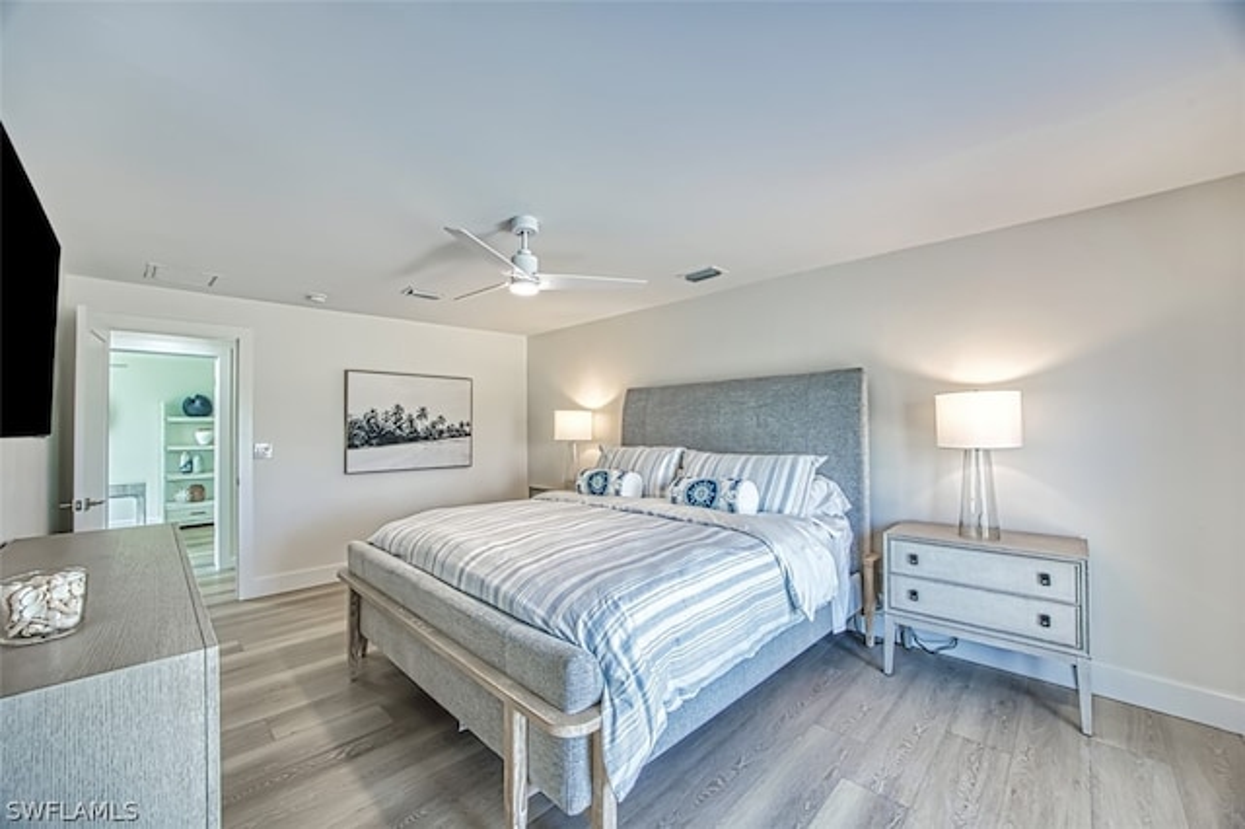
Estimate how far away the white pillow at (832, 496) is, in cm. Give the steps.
Edges: (808, 505), (851, 505)
Real size ≈ 27.1 cm
Apparent size = 851 − 808 = 43 px
Focal length ≈ 520 px
Depth = focal length × real size / apparent size = 520 × 27.1 / 43 = 327.7 cm
